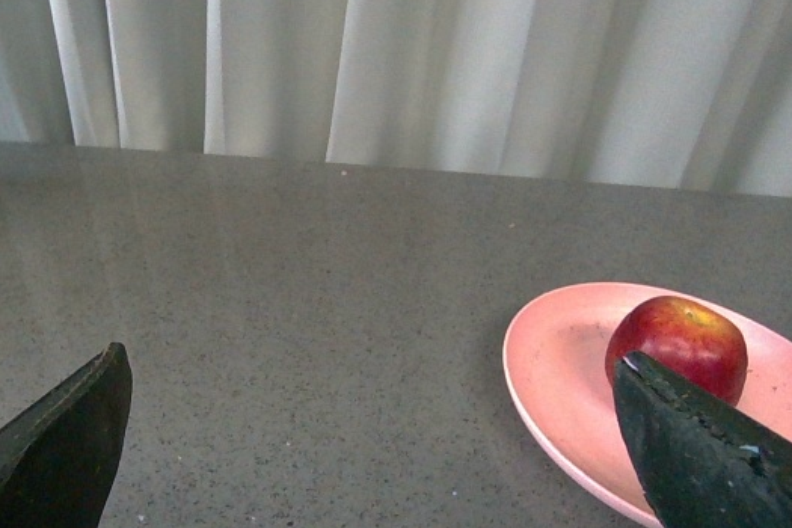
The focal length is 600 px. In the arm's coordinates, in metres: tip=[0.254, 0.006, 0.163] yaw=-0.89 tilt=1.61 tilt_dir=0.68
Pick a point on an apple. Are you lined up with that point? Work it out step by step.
Apple: pixel (676, 343)
Where the gripper would land if it went straight down: below the picture
Offset right in the picture ≈ 0.220 m
Offset up in the picture ≈ 0.216 m
Picture right, in the arm's axes = (cos(yaw), sin(yaw)) = (cos(-0.89), sin(-0.89)) = (0.629, -0.777)
Picture up, in the arm's axes = (-sin(yaw), cos(yaw)) = (0.777, 0.629)
Move = offset right × picture right + offset up × picture up = 0.220 × (0.629, -0.777) + 0.216 × (0.777, 0.629) = (0.306, -0.035) m
Target = tip + move = (0.254, 0.006) + (0.306, -0.035) = (0.560, -0.029) m
Length of the move = √(0.306² + (-0.035)²) = 0.308 m
Lined up (within 0.02 m)? 0.308 ≥ 0.02, so no
